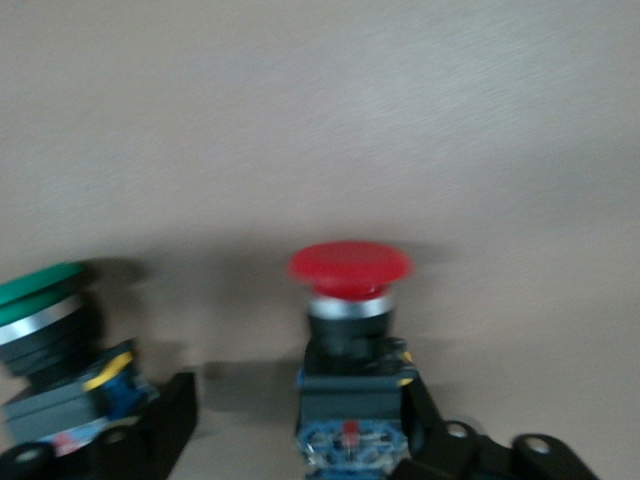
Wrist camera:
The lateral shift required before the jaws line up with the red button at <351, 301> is 0.8 inches to the right.
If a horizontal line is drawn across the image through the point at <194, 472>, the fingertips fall above it.
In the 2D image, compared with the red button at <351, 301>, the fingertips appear lower.
